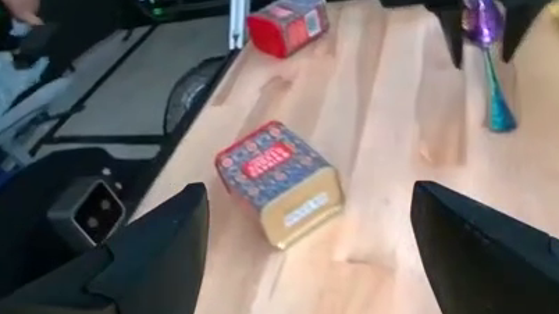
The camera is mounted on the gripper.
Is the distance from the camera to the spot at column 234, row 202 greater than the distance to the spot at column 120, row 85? no
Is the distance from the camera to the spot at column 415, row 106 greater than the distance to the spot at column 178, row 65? no
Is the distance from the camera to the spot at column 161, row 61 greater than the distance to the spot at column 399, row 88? yes
